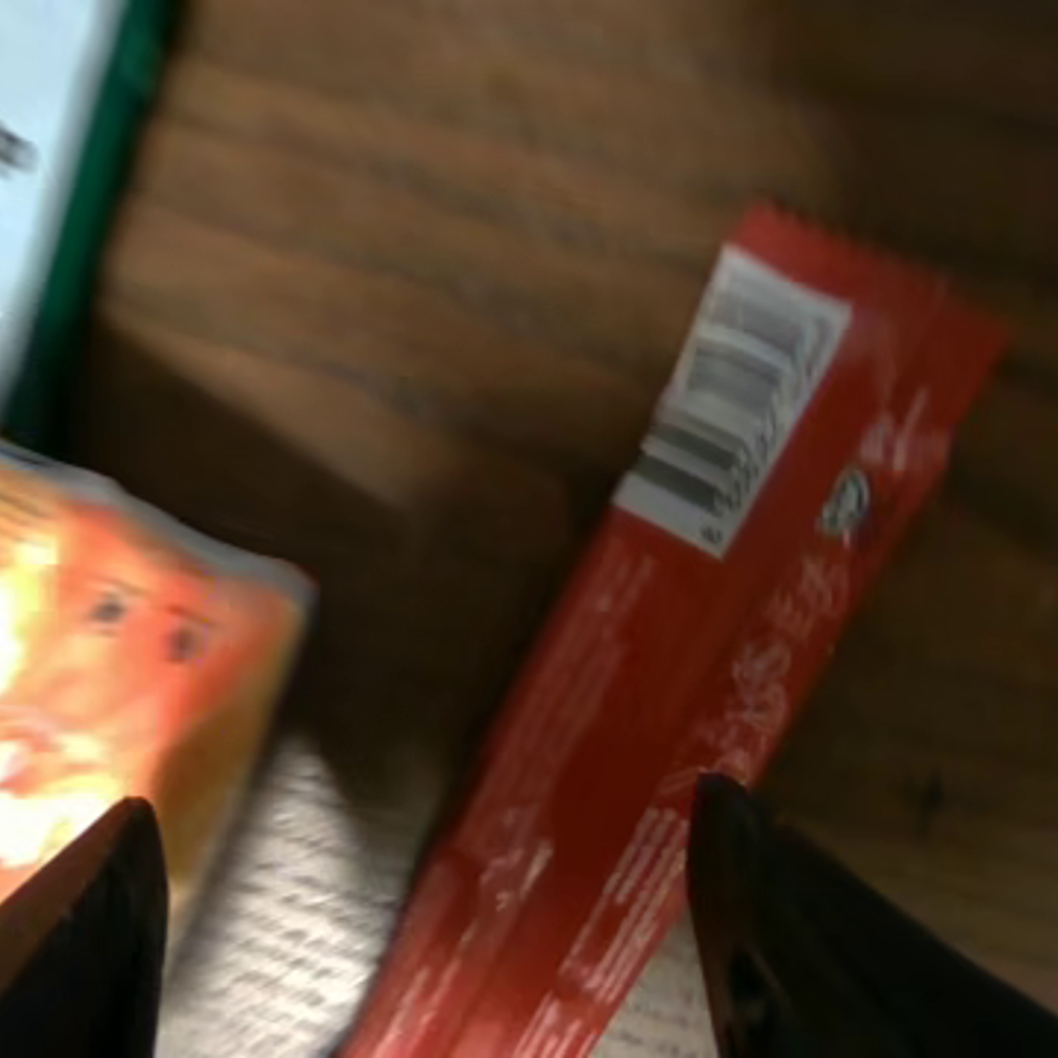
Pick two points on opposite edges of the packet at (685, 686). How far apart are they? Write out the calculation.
Real size ~ 2.9 cm
Opposite edges: (550, 621), (783, 734)
Size in pixels = sqrt((783 - 550)**2 + (734 - 621)**2) = 259 px
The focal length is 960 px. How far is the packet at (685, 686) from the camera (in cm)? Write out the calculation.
Distance from the camera = focal length * real size / size in pixels = 960 * 2.9 / 259 = 10.7 cm
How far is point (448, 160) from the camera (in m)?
0.122
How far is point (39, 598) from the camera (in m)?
0.101
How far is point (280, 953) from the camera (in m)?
0.124
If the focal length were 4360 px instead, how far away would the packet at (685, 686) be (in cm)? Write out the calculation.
Distance from the camera = focal length * real size / size in pixels = 4360 * 2.9 / 259 = 48.8 cm
